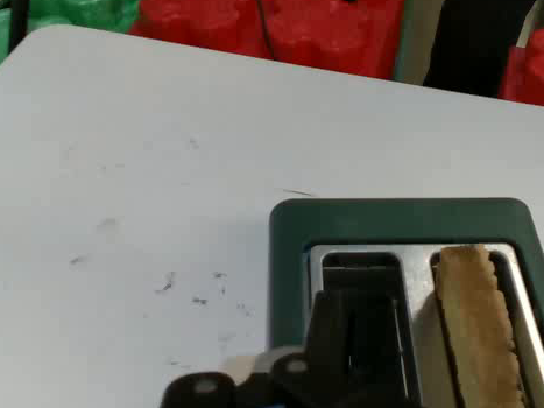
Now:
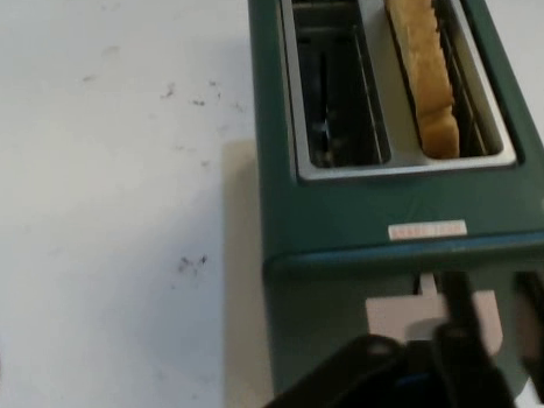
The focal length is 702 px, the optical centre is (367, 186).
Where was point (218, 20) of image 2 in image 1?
[231, 192]
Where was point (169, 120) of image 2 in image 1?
[165, 322]
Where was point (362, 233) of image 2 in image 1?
out of view
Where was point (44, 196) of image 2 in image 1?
out of view
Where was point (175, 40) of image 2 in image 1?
[181, 215]
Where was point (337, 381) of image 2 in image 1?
out of view
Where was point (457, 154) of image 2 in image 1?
out of view
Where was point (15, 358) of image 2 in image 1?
out of view
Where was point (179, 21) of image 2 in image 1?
[189, 192]
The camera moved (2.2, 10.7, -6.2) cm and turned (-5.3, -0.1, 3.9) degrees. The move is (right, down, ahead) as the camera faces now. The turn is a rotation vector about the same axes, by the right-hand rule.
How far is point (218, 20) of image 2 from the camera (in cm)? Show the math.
Match in image 1: (231, 192)
Lens distortion: small
With the camera's turn undone = (231, 192) rotated by (5.3, 0.1, -3.9) degrees = (230, 136)
Parallax in y = 136 − 20 = 116 px
Pixels from centre = 136 − 186 = -50 px
Depth = (focal length × move down − pixels from centre × move ahead) / parallax = (702 × 10.7 − (-50) × (-6.2)) / 116 = (7511.4 − 310) / 116 = 7201.4 / 116 = 62.1 cm
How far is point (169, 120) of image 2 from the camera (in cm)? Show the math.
Match in image 1: (165, 322)
Lens distortion: small
With the camera's turn undone = (165, 322) rotated by (5.3, 0.1, -3.9) degrees = (177, 269)
Parallax in y = 269 − 120 = 149 px
Pixels from centre = 269 − 186 = 83 px
Depth = (focal length × move down − pixels from centre × move ahead) / parallax = (702 × 10.7 − 83 × (-6.2)) / 149 = (7511.4 − (-514.6)) / 149 = 8026 / 149 = 53.9 cm
